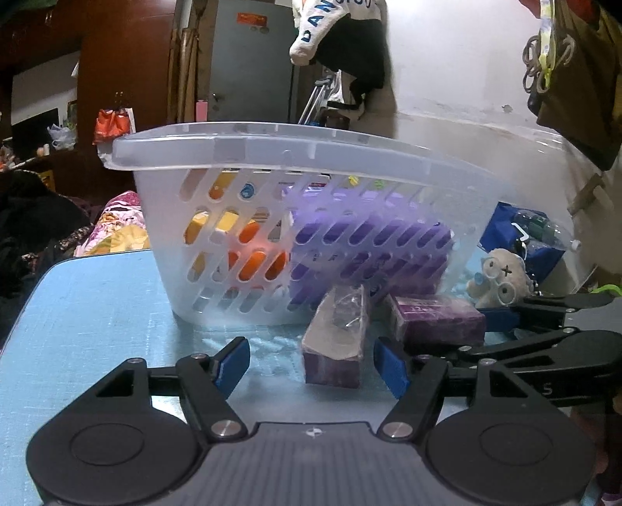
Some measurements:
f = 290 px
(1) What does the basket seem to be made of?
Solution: Translucent plastic
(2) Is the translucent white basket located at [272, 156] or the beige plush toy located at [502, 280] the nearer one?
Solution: The translucent white basket
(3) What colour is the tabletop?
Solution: Light blue
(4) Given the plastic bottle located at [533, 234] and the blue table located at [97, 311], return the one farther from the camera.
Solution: The plastic bottle
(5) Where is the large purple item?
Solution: The large purple item is in the basket.
